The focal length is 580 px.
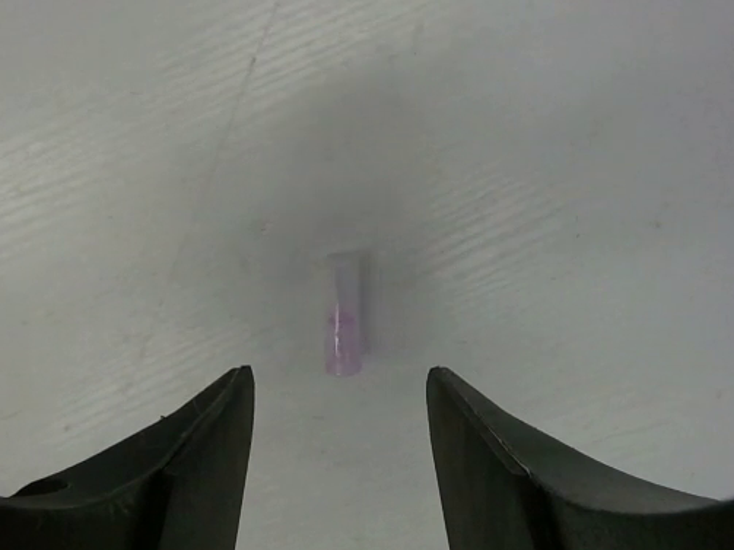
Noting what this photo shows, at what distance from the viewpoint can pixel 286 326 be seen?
0.642 ft

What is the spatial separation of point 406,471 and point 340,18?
158mm

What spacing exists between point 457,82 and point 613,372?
11.5 centimetres

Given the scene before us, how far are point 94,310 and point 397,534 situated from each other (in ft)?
0.467

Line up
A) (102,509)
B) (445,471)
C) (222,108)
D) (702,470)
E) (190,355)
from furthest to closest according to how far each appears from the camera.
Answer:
(702,470)
(190,355)
(222,108)
(445,471)
(102,509)

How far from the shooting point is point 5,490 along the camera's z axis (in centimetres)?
21.0

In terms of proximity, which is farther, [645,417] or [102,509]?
[645,417]

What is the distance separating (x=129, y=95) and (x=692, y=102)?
0.172 metres

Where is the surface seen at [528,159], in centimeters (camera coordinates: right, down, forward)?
(5.1, -3.6, 18.3)

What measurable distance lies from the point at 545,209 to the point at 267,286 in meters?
0.094

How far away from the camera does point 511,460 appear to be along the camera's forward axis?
0.273 ft

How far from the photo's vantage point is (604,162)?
18.4cm

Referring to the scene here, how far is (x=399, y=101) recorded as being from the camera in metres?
0.176

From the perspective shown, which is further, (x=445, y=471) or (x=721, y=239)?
(x=721, y=239)

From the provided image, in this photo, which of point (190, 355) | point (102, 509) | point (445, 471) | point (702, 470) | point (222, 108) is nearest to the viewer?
point (102, 509)

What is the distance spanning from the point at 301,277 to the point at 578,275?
9.3 cm

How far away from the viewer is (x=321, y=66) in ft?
0.564

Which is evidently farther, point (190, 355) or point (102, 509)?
point (190, 355)

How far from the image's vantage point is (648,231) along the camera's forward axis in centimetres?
19.2

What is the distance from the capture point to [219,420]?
105mm

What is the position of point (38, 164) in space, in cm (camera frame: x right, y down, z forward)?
(-10.3, -3.5, 17.6)

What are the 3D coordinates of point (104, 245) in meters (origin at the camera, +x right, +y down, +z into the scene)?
(-0.086, -0.010, 0.184)

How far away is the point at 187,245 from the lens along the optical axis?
186 mm
